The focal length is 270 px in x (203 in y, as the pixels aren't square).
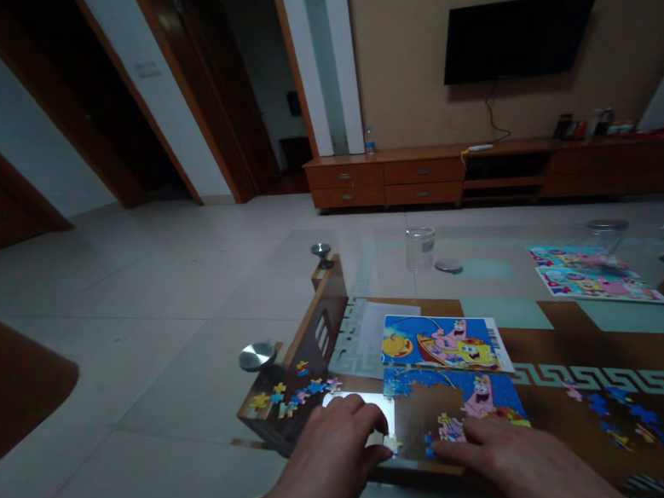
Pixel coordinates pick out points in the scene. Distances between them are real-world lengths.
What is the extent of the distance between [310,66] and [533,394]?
2185 millimetres

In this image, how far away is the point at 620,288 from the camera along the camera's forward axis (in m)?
0.398

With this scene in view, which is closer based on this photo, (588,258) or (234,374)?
(588,258)

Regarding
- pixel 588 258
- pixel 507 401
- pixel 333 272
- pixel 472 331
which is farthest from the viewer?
pixel 333 272

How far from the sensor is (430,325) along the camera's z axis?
1.293 ft

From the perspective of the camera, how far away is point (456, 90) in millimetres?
1515

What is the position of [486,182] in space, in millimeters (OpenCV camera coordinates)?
(934, -530, 1514)

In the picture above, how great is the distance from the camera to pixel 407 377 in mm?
326

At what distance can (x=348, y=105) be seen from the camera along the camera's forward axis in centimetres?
166.5

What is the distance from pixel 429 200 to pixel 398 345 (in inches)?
58.65

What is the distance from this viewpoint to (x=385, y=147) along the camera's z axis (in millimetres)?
1775

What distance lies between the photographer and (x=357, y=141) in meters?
1.795

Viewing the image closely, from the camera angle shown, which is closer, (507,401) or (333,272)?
(507,401)

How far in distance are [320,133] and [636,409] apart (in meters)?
2.044

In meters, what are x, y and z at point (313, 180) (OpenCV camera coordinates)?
(-0.108, -0.571, 1.700)

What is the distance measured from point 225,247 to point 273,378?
147.2 cm

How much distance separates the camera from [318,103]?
1.690 metres

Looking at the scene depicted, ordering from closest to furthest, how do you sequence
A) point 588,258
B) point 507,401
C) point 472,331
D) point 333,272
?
point 507,401
point 472,331
point 588,258
point 333,272

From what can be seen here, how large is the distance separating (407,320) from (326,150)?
180.8 centimetres

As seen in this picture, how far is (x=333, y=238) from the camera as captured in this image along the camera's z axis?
5.221 feet

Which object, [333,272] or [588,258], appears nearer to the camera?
[588,258]

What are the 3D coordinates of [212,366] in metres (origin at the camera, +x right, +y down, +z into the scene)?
(-0.349, 0.463, 0.834)

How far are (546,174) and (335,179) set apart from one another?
1.242 metres
